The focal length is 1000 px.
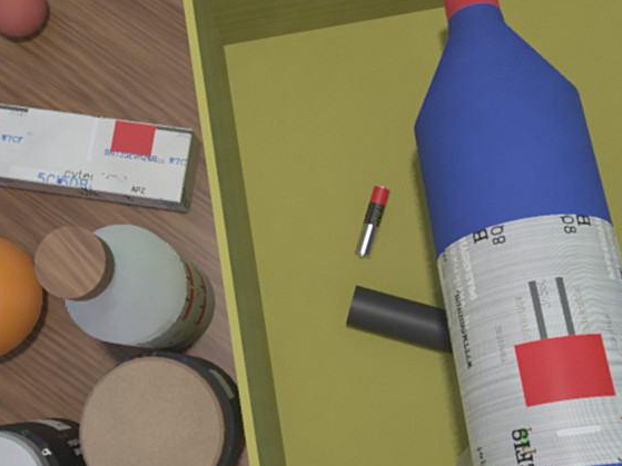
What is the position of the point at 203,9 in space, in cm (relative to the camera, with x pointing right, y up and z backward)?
(-5.9, 12.2, -53.8)

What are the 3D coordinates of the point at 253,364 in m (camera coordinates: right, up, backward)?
(-0.029, -0.066, -0.500)

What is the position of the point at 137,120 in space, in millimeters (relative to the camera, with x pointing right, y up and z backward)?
(-114, 74, -652)

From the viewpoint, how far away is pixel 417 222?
2.075ft

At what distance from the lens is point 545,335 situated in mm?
454

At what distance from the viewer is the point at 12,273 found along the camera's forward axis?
58.1 cm

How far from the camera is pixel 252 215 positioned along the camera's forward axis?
2.090 ft

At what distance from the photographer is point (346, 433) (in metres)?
0.616

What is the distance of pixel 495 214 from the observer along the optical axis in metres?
0.480

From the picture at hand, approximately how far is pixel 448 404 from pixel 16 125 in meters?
0.319

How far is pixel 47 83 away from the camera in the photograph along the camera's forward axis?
0.658 metres

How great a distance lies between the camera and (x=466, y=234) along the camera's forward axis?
48.8 centimetres

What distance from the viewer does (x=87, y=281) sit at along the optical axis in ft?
1.326

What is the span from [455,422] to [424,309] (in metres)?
0.073
